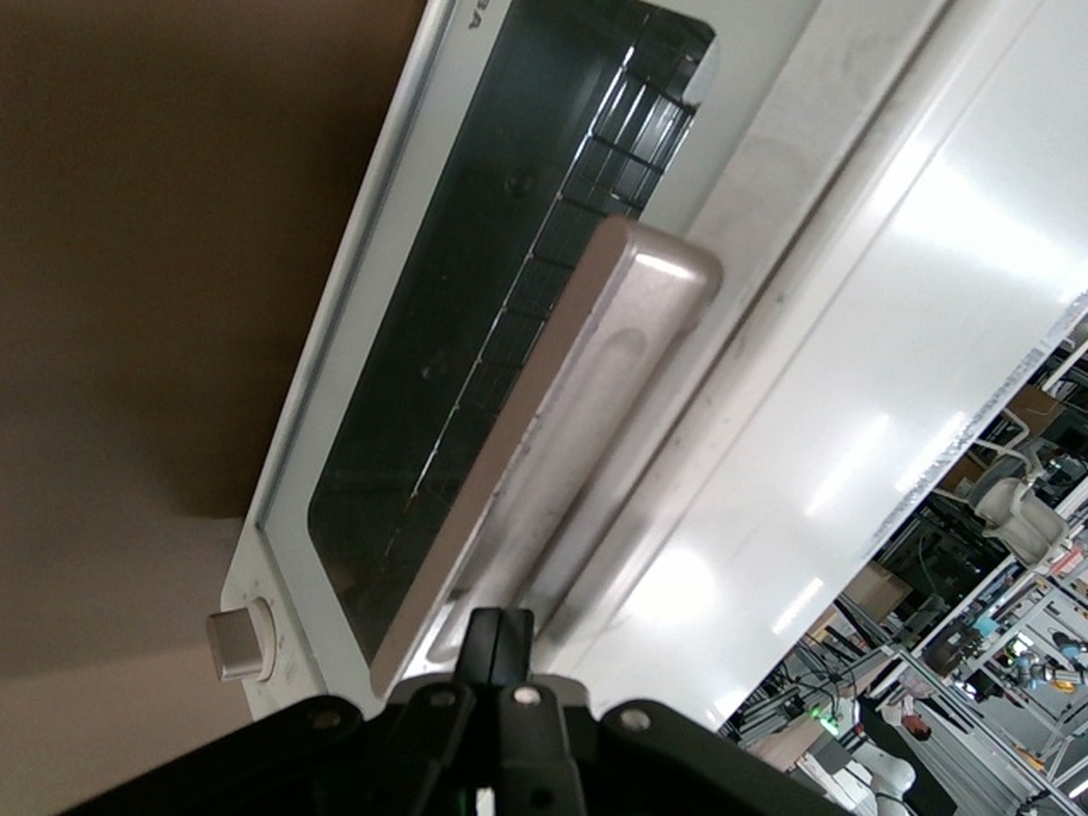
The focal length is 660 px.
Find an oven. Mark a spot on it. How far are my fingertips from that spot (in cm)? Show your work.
Where the fingertips would meet: pixel (510, 634), depth ≈ 15.5 cm
Oven: pixel (697, 272), depth ≈ 12.8 cm
Forward = object depth - fingertip depth = 12.8 - 15.5 = -2.7 cm
Right of the fingertips ≈ 3.8 cm
Down from the fingertips ≈ -8.0 cm
Distance = √(forward² + right² + down²) = √((-2.7)² + 3.8² + (-8.0)²) = 9.3 cm
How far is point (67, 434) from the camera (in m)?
0.269
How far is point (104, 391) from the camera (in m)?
0.268
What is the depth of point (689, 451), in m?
0.139
